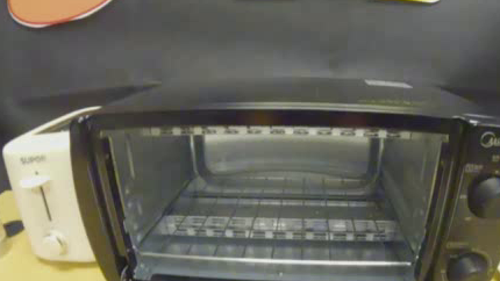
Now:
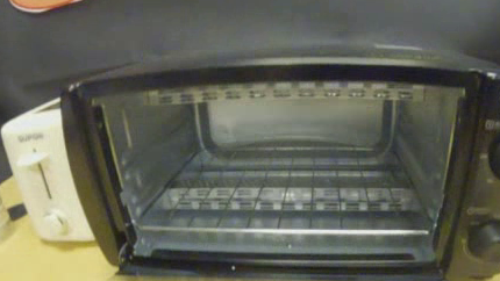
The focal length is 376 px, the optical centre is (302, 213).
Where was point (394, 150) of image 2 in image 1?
[380, 182]
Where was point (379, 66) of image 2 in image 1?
[369, 113]
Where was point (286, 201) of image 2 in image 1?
[278, 230]
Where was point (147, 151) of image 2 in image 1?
[147, 180]
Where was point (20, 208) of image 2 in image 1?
[16, 225]
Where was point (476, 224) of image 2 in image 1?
[454, 257]
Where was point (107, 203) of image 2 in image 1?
[111, 230]
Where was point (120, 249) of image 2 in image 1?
[120, 272]
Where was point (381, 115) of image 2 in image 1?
[369, 148]
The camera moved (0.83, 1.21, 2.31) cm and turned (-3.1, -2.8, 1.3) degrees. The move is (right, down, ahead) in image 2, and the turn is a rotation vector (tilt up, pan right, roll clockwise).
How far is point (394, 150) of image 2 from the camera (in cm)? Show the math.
Match in image 1: (380, 182)
Lens distortion: too large to triangulate
Depth by eye ≈ 43.1 cm
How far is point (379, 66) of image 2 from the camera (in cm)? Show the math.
Match in image 1: (369, 113)
Lens distortion: too large to triangulate
Depth by eye ≈ 20.8 cm
